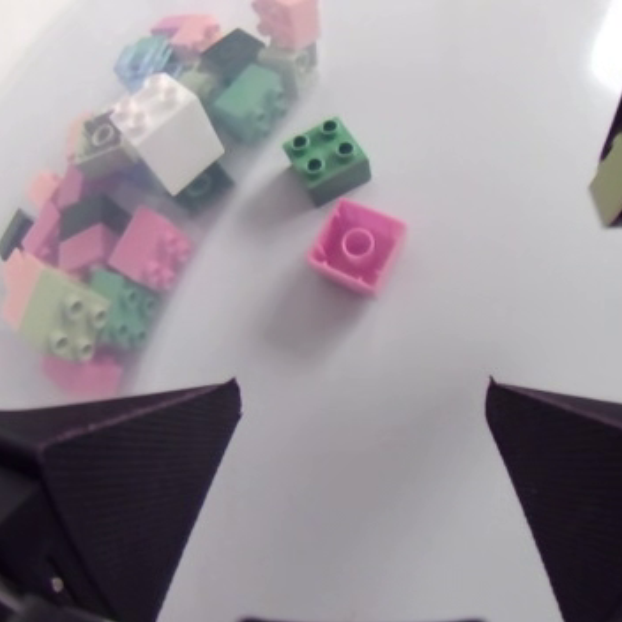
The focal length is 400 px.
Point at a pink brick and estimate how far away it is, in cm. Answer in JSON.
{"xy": [356, 248], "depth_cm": 16.8}
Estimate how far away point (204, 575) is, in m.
0.15
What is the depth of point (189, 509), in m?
0.08
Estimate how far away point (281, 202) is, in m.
0.20
